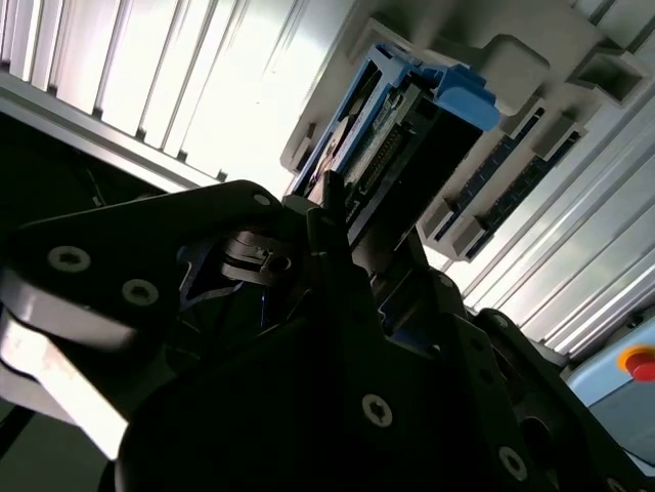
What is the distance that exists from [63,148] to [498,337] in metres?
1.438

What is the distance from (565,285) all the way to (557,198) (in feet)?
0.339

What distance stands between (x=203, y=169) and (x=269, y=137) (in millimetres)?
71

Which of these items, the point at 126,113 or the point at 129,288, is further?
the point at 126,113

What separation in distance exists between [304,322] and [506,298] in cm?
39.6

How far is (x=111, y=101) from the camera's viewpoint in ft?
1.137

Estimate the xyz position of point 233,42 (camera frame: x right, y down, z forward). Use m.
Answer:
(-0.073, -0.159, 0.319)

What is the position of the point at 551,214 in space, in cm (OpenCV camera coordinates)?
(21.3, -2.8, 38.0)

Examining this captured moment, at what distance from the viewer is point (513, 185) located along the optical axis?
1.167 ft

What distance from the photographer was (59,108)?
1.151 feet

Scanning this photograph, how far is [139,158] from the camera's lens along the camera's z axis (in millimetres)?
373

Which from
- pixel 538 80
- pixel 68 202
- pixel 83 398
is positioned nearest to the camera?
pixel 83 398

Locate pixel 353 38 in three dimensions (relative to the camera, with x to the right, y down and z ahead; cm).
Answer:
(2.1, -15.8, 31.0)

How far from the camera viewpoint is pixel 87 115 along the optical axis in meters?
0.353

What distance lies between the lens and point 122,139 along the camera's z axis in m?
0.362

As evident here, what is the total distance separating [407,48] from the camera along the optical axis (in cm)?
28.8

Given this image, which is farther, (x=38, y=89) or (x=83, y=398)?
(x=38, y=89)

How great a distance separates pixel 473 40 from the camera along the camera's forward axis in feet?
1.005

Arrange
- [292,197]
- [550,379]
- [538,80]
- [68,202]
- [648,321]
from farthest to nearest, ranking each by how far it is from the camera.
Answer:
1. [68,202]
2. [648,321]
3. [538,80]
4. [292,197]
5. [550,379]

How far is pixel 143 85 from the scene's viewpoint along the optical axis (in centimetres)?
33.9

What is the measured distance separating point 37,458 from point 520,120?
4.905 feet

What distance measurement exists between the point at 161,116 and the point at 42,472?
1.330 meters

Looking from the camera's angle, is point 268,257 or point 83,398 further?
point 268,257
